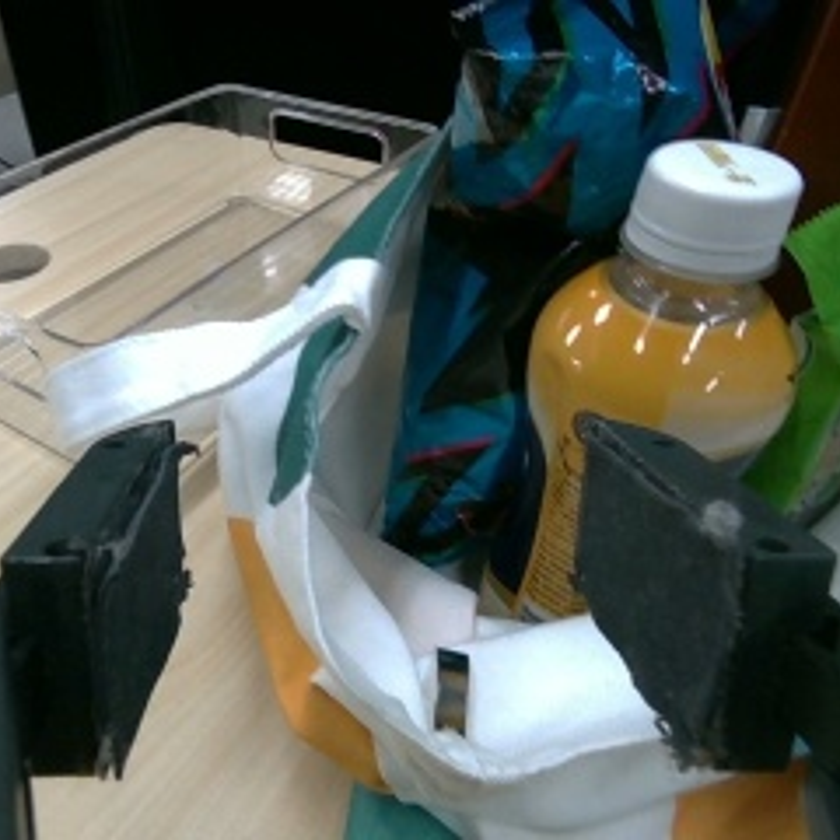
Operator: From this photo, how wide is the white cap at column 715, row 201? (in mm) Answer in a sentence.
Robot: For the white cap at column 715, row 201, the width is 30 millimeters.
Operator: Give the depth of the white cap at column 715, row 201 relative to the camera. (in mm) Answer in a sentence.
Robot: The distance between the lens and the white cap at column 715, row 201 is 146 millimeters.
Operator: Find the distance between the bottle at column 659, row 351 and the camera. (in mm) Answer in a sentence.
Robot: Judging by eye, the bottle at column 659, row 351 is 164 millimeters from the camera.
